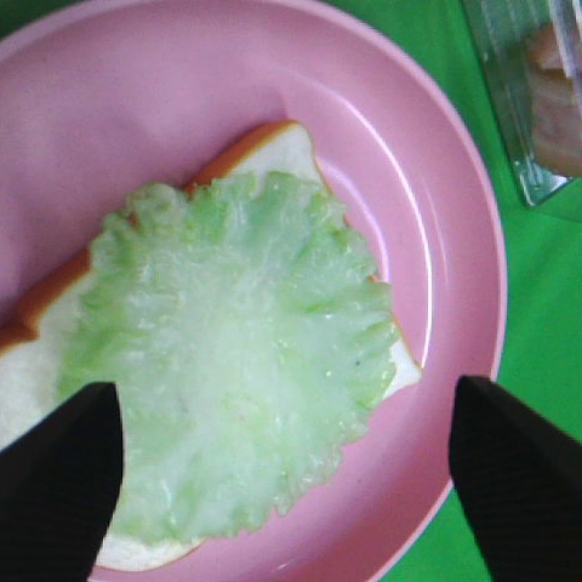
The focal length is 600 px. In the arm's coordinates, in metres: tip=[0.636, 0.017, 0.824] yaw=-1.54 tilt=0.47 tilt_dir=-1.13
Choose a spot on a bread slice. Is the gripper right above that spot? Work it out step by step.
Bread slice: at (11, 364)
Going straight down, the gripper lands at: (189, 335)
Gap right in the picture ≈ -0.047 m
Gap up in the picture ≈ -0.004 m
Picture right, in the arm's axes = (cos(yaw), sin(yaw)) = (cos(-1.54), sin(-1.54)) = (0.031, -1.000)
Picture up, in the arm's axes = (-sin(yaw), cos(yaw)) = (1.000, 0.031)
Move = gap right × picture right + gap up × picture up = -0.047 × (0.031, -1.000) + (-0.004) × (1.000, 0.031) = (-0.005, 0.047) m
New position = tip + move = (0.636, 0.017) + (-0.005, 0.047) = (0.631, 0.064) m
Length of the move = √((-0.005)² + 0.047²) = 0.047 m
Lined up (within 0.02 m)? 0.047 ≥ 0.02, so no
